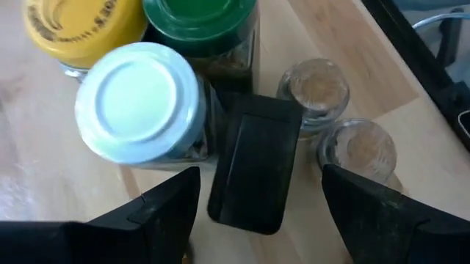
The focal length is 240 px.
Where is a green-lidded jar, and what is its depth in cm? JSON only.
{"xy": [199, 22], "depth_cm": 8.6}
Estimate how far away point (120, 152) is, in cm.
7.7
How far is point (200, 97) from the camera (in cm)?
8.4
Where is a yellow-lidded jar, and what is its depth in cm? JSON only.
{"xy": [80, 28], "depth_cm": 8.8}
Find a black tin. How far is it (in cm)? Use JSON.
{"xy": [252, 165], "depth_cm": 9.6}
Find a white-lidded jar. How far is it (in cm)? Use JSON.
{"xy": [139, 103], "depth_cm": 8.1}
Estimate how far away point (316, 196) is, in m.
0.17
